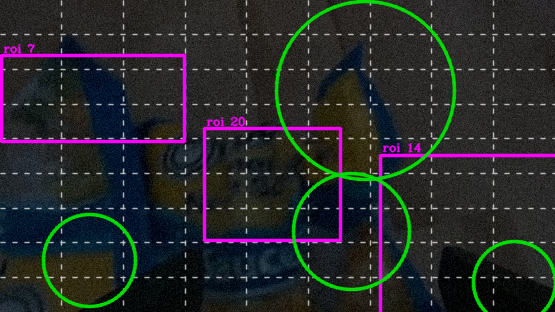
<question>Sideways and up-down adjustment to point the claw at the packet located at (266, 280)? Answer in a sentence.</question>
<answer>You point straight at the packet located at (266, 280) after moving 1.7 cm to the left and 0.5 cm down.</answer>
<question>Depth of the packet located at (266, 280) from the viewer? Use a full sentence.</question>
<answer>The distance from the camera to the packet located at (266, 280) comes out to 11.5 cm.</answer>
